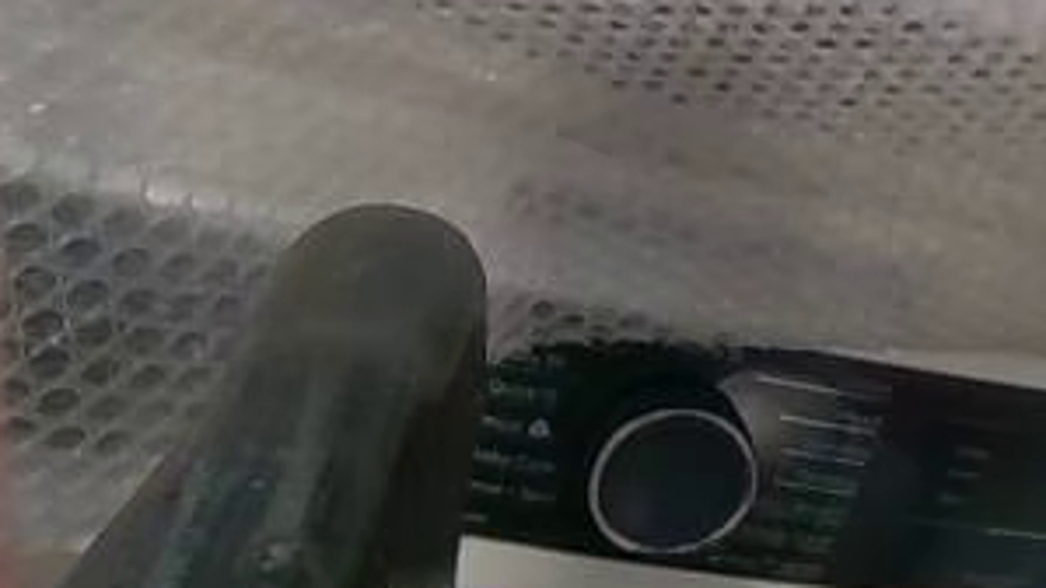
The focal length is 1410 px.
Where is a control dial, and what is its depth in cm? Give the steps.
Position in the image: (673, 470)
Edges: (589, 479), (757, 479)
Apparent span = 757 − 589 = 168 px
Physical span ≈ 4.9 cm
Depth = focal length × physical span ÷ apparent span = 1410 × 4.9 ÷ 168 = 41.1 cm
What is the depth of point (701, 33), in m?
0.302
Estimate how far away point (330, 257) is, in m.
0.087
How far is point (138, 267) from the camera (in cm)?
31.0
